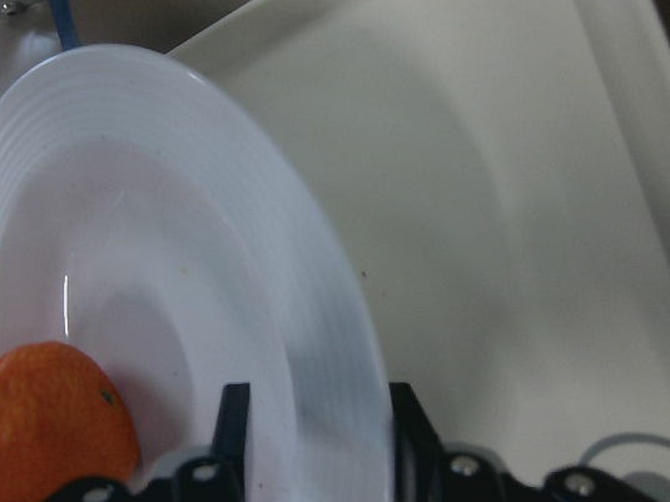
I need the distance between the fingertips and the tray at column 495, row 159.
0.089 m
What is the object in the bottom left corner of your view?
An orange fruit
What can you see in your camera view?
I see an orange fruit in a white dish on the left, a pale tray-like surface on the right, and my dark gripper fingers at the bottom edge.
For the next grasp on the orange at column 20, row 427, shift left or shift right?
Left
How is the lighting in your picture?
The lighting is rather dim, with soft shadows.
